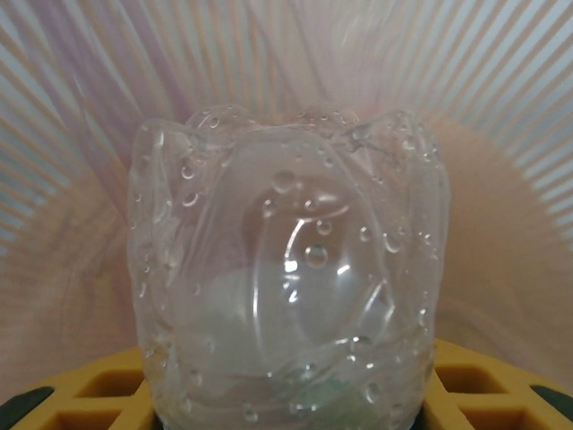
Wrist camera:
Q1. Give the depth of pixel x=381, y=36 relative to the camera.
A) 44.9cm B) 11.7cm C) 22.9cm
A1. B) 11.7cm

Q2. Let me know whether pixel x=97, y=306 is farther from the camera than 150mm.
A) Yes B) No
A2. A) Yes

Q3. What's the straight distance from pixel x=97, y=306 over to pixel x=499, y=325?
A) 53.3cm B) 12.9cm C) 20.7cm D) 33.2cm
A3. C) 20.7cm

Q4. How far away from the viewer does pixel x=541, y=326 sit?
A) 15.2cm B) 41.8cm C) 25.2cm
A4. A) 15.2cm

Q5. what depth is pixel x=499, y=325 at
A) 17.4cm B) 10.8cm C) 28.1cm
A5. A) 17.4cm

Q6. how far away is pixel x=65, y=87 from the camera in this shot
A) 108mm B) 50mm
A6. A) 108mm

